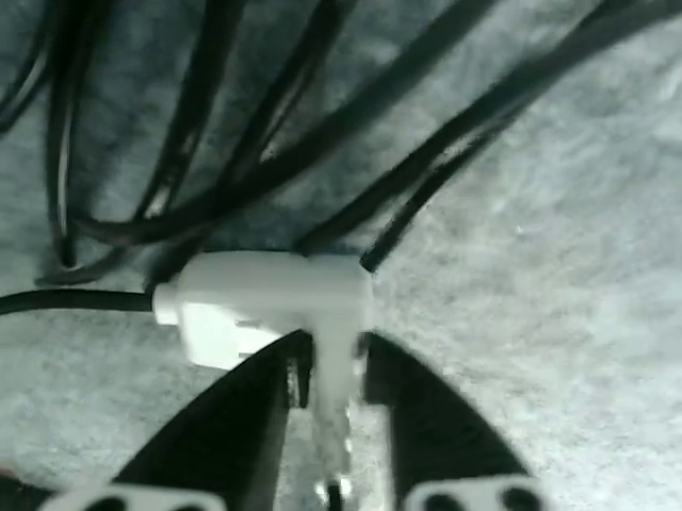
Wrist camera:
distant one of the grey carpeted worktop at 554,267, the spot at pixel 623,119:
the grey carpeted worktop at 554,267
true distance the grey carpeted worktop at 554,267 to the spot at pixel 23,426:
19.5 cm
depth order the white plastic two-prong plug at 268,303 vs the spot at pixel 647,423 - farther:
the spot at pixel 647,423
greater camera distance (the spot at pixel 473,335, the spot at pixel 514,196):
the spot at pixel 473,335
